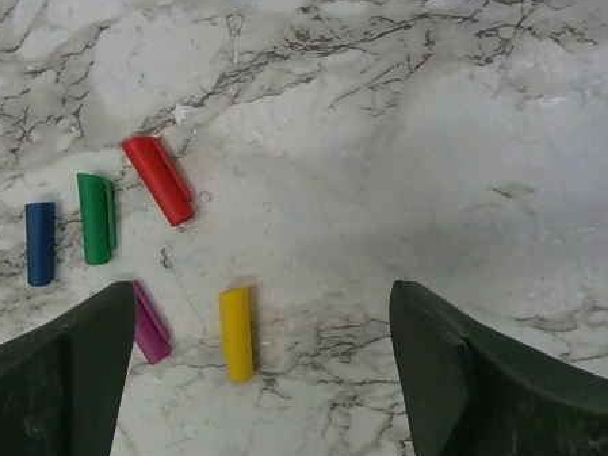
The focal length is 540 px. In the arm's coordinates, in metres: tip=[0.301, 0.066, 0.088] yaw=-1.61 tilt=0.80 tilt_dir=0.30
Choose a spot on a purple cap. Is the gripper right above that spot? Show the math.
Purple cap: pixel (150, 332)
Spot straight below the gripper: (325, 246)
Error right in the picture ≈ -0.079 m
Error up in the picture ≈ -0.042 m
Picture right, in the arm's axes = (cos(yaw), sin(yaw)) = (cos(-1.61), sin(-1.61)) = (-0.039, -0.999)
Picture up, in the arm's axes = (-sin(yaw), cos(yaw)) = (0.999, -0.039)
Move = error right × picture right + error up × picture up = -0.079 × (-0.039, -0.999) + (-0.042) × (0.999, -0.039) = (-0.039, 0.081) m
New position = tip + move = (0.301, 0.066) + (-0.039, 0.081) = (0.262, 0.147) m
Distance to move = √((-0.039)² + 0.081²) = 0.090 m
Lined up (within 0.02 m)? 0.090 ≥ 0.02, so no
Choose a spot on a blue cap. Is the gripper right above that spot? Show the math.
Blue cap: pixel (38, 213)
Spot straight below the gripper: (325, 246)
Error right in the picture ≈ -0.135 m
Error up in the picture ≈ 0.012 m
Picture right, in the arm's axes = (cos(yaw), sin(yaw)) = (cos(-1.61), sin(-1.61)) = (-0.039, -0.999)
Picture up, in the arm's axes = (-sin(yaw), cos(yaw)) = (0.999, -0.039)
Move = error right × picture right + error up × picture up = -0.135 × (-0.039, -0.999) + 0.012 × (0.999, -0.039) = (0.017, 0.134) m
New position = tip + move = (0.301, 0.066) + (0.017, 0.134) = (0.318, 0.200) m
Distance to move = √(0.017² + 0.134²) = 0.135 m
Lined up (within 0.02 m)? 0.135 ≥ 0.02, so no
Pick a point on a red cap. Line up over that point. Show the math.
Red cap: pixel (146, 154)
Spot straight below the gripper: (325, 246)
Error right in the picture ≈ -0.074 m
Error up in the picture ≈ 0.038 m
Picture right, in the arm's axes = (cos(yaw), sin(yaw)) = (cos(-1.61), sin(-1.61)) = (-0.039, -0.999)
Picture up, in the arm's axes = (-sin(yaw), cos(yaw)) = (0.999, -0.039)
Move = error right × picture right + error up × picture up = -0.074 × (-0.039, -0.999) + 0.038 × (0.999, -0.039) = (0.041, 0.072) m
New position = tip + move = (0.301, 0.066) + (0.041, 0.072) = (0.342, 0.138) m
Distance to move = √(0.041² + 0.072²) = 0.083 m
Lined up before moving (within 0.02 m)? 0.083 ≥ 0.02, so no
